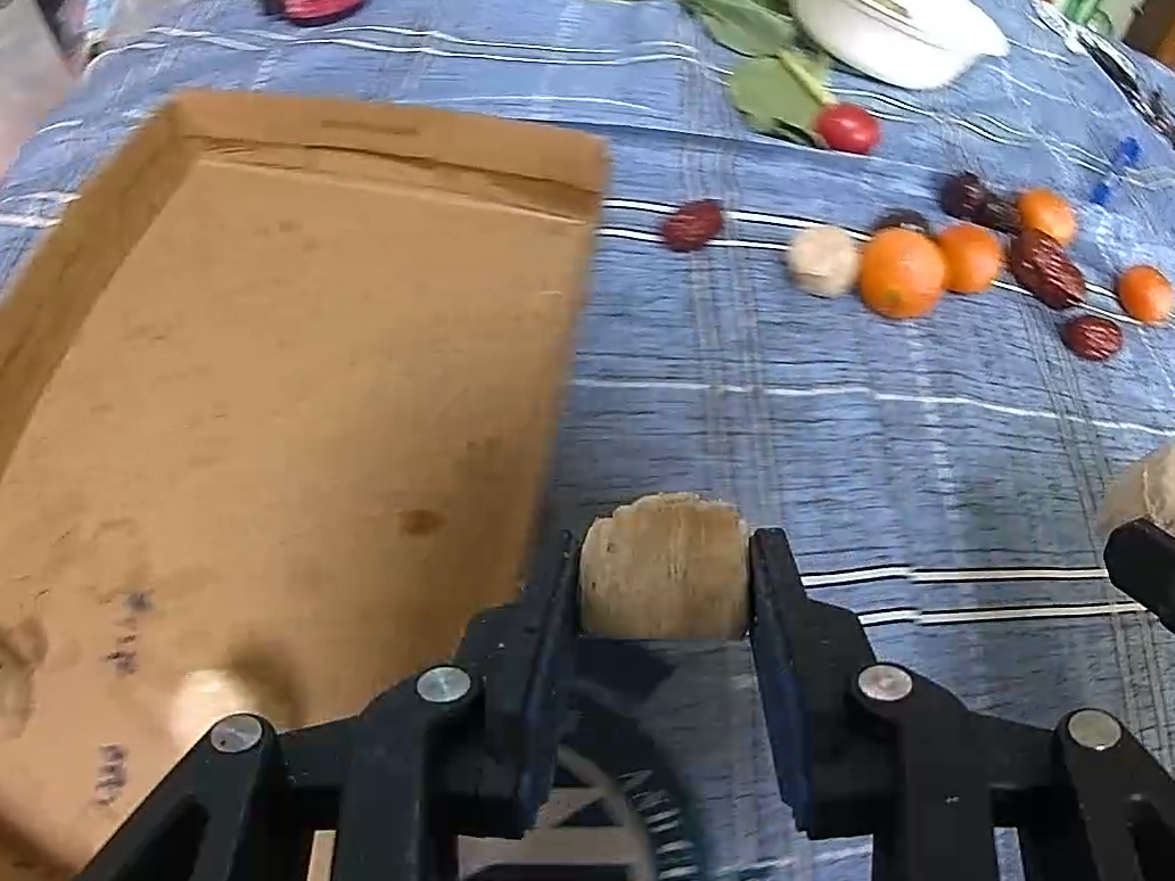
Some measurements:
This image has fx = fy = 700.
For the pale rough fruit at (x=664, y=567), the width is 2.6 cm.
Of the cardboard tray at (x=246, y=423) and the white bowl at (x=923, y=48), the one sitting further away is the white bowl.
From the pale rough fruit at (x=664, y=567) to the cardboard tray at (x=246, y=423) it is 16.7 cm.
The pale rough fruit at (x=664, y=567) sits 10.3 cm from the camera.
